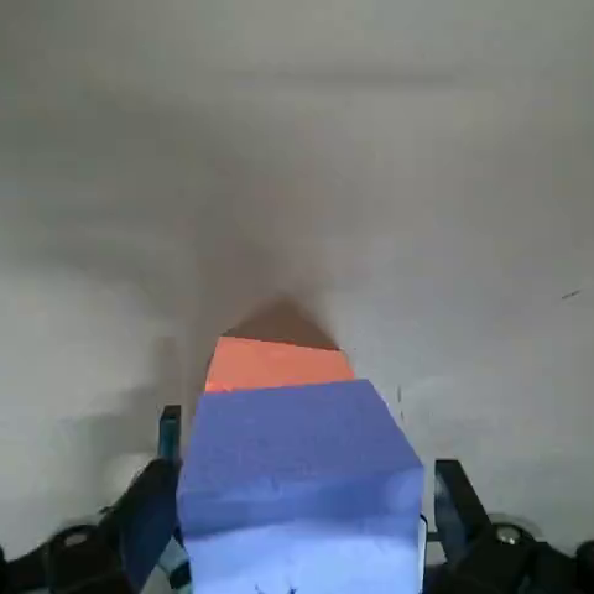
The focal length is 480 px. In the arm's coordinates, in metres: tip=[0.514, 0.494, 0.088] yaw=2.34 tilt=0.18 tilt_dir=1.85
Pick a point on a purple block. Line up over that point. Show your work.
Purple block: at (296, 464)
Going straight down, the gripper lands at: (309, 466)
Gap right in the picture ≈ -0.006 m
Gap up in the picture ≈ 0.021 m
Picture right, in the arm's axes = (cos(yaw), sin(yaw)) = (cos(2.34), sin(2.34)) = (-0.696, 0.718)
Picture up, in the arm's axes = (-sin(yaw), cos(yaw)) = (-0.718, -0.696)
Move = gap right × picture right + gap up × picture up = -0.006 × (-0.696, 0.718) + 0.021 × (-0.718, -0.696) = (-0.011, -0.019) m
Goal = tip + move = (0.514, 0.494) + (-0.011, -0.019) = (0.503, 0.475) m
Length of the move = √((-0.011)² + (-0.019)²) = 0.022 m
Lined up before moving (within 0.02 m)? 0.022 ≥ 0.02, so no
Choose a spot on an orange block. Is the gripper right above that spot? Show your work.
Orange block: at (276, 364)
Going straight down, the gripper lands at: (309, 466)
Gap right in the picture ≈ -0.008 m
Gap up in the picture ≈ 0.018 m
Picture right, in the arm's axes = (cos(yaw), sin(yaw)) = (cos(2.34), sin(2.34)) = (-0.696, 0.718)
Picture up, in the arm's axes = (-sin(yaw), cos(yaw)) = (-0.718, -0.696)
Move = gap right × picture right + gap up × picture up = -0.008 × (-0.696, 0.718) + 0.018 × (-0.718, -0.696) = (-0.007, -0.018) m
Goal = tip + move = (0.514, 0.494) + (-0.007, -0.018) = (0.507, 0.476) m
Length of the move = √((-0.007)² + (-0.018)²) = 0.019 m
Lined up (within 0.02 m)? 0.019 < 0.02, so yes
